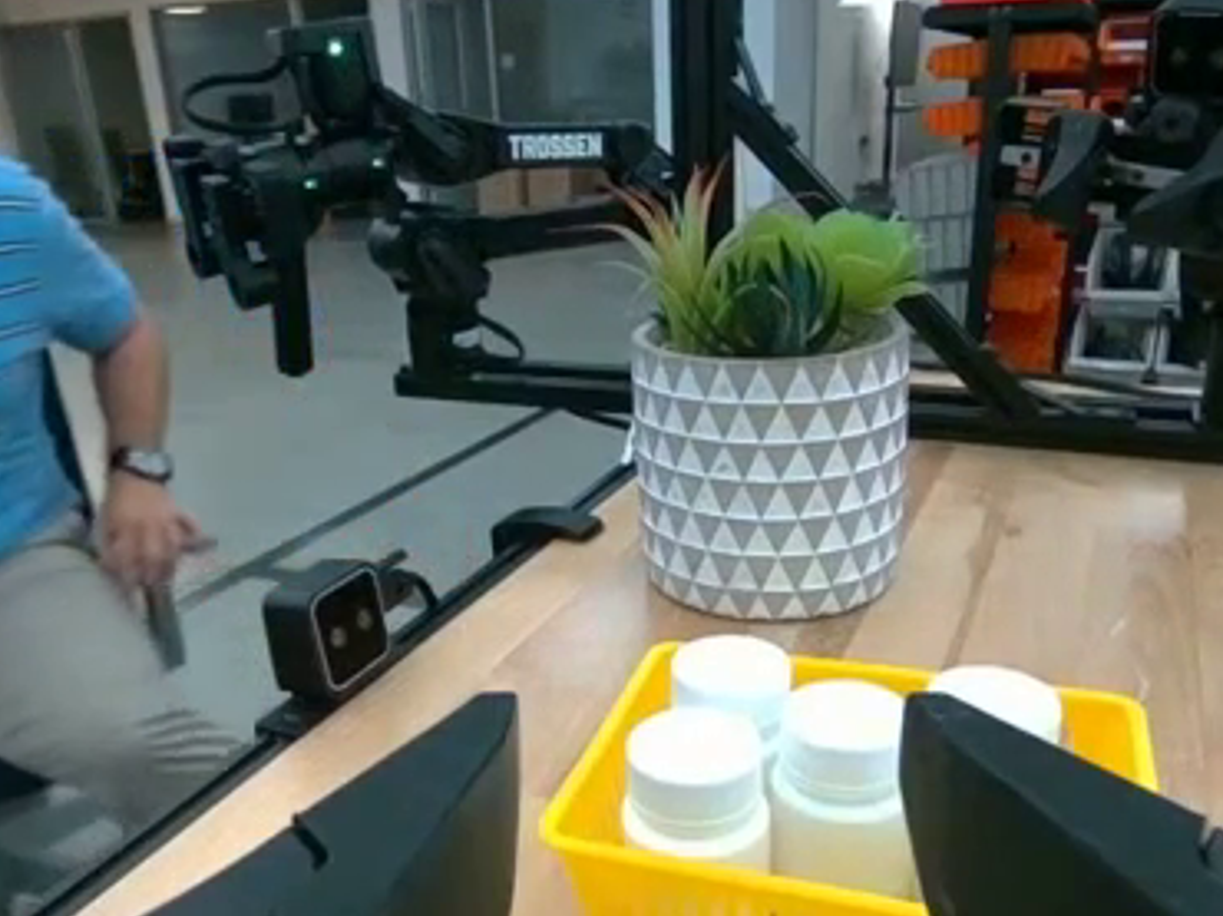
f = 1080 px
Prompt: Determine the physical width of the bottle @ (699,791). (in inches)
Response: approx. 1.4 in

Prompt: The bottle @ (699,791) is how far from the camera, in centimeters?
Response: approx. 27.6 cm

